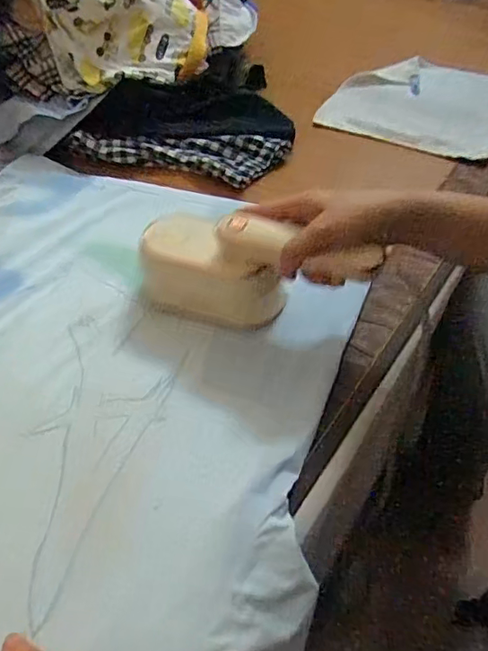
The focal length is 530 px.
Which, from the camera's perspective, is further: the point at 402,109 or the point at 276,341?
the point at 402,109

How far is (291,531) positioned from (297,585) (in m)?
0.033

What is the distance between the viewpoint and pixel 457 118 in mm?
728

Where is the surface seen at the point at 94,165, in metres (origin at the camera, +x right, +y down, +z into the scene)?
(-0.195, -0.209, 0.673)

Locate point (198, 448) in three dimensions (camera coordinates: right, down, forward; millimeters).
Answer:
(-37, 96, 432)

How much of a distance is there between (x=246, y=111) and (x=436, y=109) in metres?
0.276

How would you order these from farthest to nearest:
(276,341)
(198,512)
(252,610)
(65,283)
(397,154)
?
(397,154), (65,283), (276,341), (198,512), (252,610)

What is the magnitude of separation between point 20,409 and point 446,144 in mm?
583

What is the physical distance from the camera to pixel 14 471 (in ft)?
1.406

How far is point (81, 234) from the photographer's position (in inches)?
23.13

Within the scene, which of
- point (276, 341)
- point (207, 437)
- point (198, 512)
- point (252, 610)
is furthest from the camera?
point (276, 341)

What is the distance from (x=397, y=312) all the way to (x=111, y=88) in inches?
17.86

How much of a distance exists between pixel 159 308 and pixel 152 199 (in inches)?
6.83

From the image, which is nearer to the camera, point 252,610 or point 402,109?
point 252,610

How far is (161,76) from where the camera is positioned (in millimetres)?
668

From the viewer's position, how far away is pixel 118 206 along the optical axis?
2.034 feet

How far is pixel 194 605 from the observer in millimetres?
356

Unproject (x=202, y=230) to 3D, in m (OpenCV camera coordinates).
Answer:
(-0.038, -0.086, 0.471)

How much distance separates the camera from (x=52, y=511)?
411mm

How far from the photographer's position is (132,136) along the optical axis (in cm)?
68.9

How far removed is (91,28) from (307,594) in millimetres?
655

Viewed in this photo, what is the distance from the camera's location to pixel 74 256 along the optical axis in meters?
0.568

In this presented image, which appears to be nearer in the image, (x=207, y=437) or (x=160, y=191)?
(x=207, y=437)
